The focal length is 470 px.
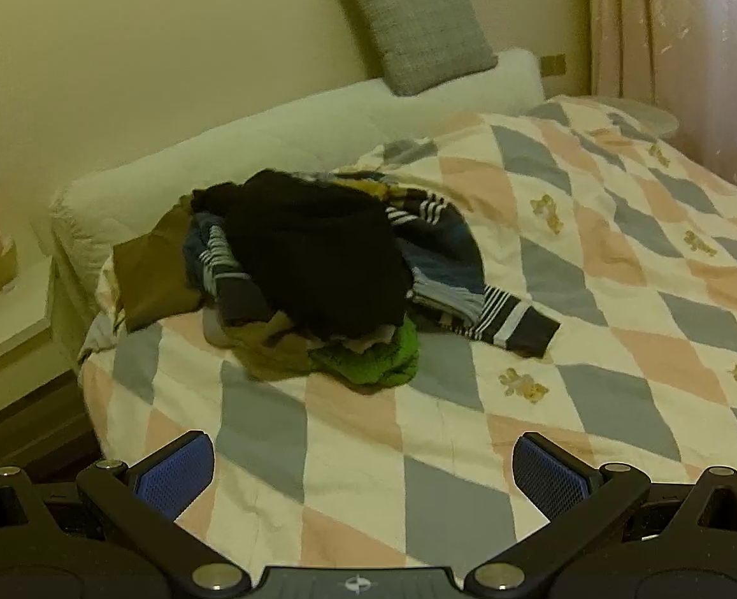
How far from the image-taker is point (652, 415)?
1.703ft

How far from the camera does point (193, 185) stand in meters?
0.971

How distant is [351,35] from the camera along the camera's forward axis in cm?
113.2

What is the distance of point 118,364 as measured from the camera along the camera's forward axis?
699 millimetres

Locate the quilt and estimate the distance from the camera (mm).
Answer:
(651, 344), 615 mm

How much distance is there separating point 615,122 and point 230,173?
3.163 feet

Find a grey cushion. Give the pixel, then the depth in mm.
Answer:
(418, 25), 1107 mm

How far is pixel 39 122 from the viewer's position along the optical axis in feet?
2.754

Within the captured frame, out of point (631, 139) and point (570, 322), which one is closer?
point (570, 322)

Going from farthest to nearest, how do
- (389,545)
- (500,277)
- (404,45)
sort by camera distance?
(404,45)
(500,277)
(389,545)

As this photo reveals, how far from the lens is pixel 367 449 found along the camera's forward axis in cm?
53.5

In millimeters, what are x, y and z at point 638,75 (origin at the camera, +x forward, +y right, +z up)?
(1497, 1038, 882)

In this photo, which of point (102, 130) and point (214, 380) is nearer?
point (214, 380)

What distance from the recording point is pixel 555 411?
0.555 meters

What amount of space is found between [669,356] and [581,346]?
0.138m

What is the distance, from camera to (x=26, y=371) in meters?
0.794

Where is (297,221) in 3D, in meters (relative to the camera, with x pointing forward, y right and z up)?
(0.616, -0.091, 0.102)

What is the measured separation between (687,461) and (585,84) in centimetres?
173.1

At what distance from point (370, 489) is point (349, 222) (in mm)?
321
